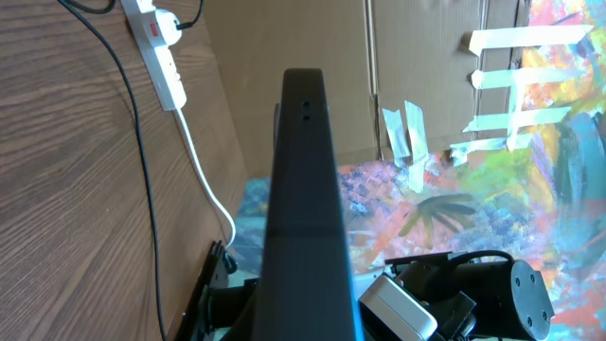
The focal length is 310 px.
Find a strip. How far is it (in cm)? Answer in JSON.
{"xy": [533, 36], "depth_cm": 85.1}
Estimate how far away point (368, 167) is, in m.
1.032
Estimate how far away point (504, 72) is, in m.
0.893
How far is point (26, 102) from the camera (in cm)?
27.5
